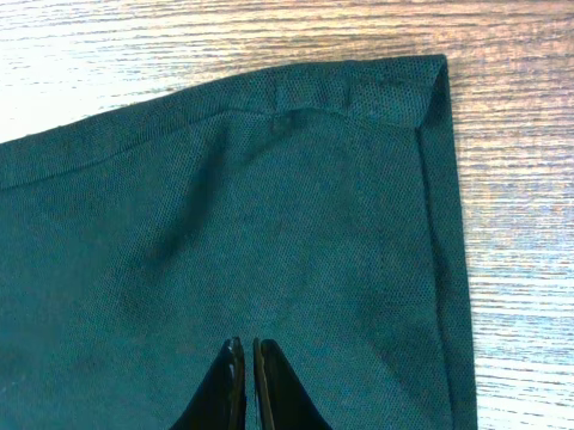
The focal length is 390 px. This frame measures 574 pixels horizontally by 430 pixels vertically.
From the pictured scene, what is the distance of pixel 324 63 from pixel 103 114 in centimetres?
8.2

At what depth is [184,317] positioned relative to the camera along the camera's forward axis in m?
0.141

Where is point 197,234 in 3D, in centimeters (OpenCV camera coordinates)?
(-3.2, 0.7, 13.7)

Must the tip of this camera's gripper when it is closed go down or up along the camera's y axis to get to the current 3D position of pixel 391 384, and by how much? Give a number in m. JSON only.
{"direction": "down", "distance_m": 0.022}

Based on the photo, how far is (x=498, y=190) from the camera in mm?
126

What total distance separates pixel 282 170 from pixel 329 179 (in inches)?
0.62

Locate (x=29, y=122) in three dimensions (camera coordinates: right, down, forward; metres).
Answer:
(-0.101, -0.036, 0.143)

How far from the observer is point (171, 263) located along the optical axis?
0.139 m

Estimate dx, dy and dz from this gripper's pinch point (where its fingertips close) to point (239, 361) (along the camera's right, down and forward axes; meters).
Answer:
(-0.002, -0.005, -0.017)

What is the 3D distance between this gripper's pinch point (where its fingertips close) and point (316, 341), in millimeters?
46

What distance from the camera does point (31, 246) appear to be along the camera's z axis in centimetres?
14.6

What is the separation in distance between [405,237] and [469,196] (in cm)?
2.4

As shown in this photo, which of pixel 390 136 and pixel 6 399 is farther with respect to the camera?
pixel 6 399

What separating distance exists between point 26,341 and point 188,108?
117 millimetres

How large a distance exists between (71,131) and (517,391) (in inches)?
7.00

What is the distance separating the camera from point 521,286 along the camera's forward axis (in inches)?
5.04

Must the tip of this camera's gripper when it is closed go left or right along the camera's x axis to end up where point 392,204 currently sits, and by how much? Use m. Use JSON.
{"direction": "right", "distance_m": 0.041}

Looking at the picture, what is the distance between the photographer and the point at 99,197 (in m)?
0.139

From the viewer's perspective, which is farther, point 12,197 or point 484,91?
point 12,197

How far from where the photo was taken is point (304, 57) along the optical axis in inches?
5.08

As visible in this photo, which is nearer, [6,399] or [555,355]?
[555,355]

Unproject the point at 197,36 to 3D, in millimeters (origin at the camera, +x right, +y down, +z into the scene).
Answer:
(-31, -62, 132)

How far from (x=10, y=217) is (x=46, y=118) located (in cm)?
4.2

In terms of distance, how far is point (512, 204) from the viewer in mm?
126

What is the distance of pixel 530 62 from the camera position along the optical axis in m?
0.121
